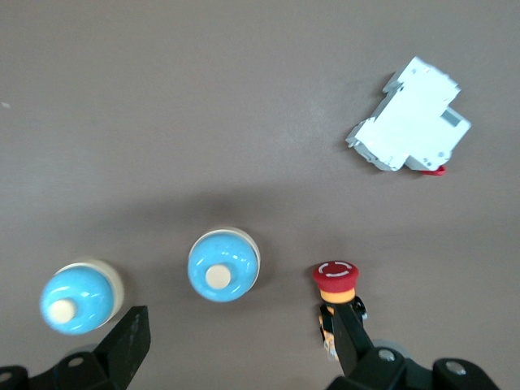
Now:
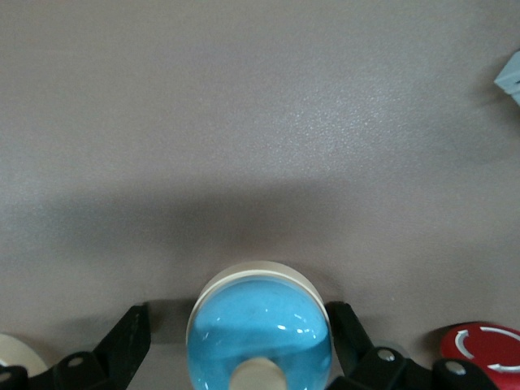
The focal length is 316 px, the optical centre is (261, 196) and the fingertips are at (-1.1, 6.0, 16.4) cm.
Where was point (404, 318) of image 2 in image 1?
[299, 259]
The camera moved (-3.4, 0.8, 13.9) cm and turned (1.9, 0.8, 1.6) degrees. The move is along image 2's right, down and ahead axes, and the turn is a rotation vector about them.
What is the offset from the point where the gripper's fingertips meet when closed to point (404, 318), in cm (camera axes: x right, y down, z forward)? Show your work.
Same point in image 1: (299, 259)
Lens distortion: small
Corrected for the turn = (299, 259) rotated by (-1.9, -0.8, -1.6) degrees = (297, 269)
Shift in x = 297 − 404 = -107 px
Pixels from centre = 297 − 261 = 36 px
Depth = (focal length × move right − pixels from centre × move ahead) / shift = (316 × (-3.4) − 36 × 13.9) / (-107) = (-1074.4 − 500.4) / (-107) = -1574.8 / (-107) = 14.7 cm
Right of the camera = (x − centre x) × depth / focal length = (404 − 261) × 14.7 / 316 = 6.7 cm
Down from the camera = (y − centre y) × depth / focal length = (318 − 196) × 14.7 / 316 = 5.7 cm
Offset = (right, down, depth) − fingertips = (6.7, 5.7, 14.7) − (-1.1, 6.0, 16.4) = (7.8, -0.3, -1.7) cm
Between the fingers? no
